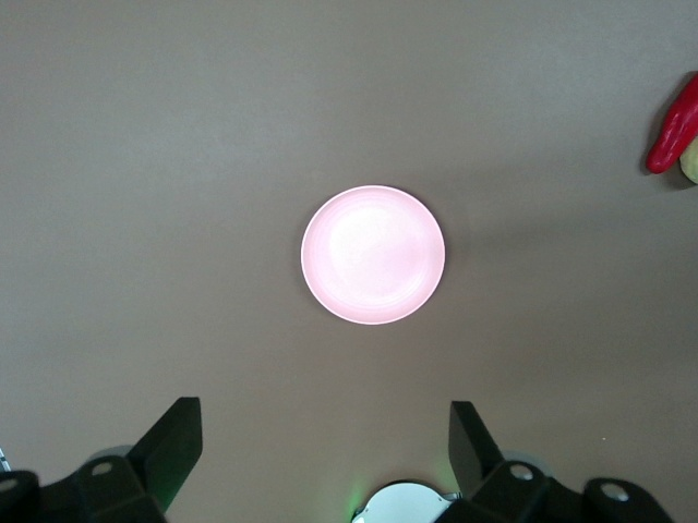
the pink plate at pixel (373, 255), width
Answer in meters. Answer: roughly 0.201 m
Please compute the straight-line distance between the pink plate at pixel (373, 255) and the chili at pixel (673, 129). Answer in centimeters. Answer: Looks like 41.8 cm.
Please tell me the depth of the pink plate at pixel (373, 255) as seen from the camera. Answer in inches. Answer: Around 23.8 in.
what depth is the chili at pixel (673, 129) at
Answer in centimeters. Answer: Depth: 53.5 cm.
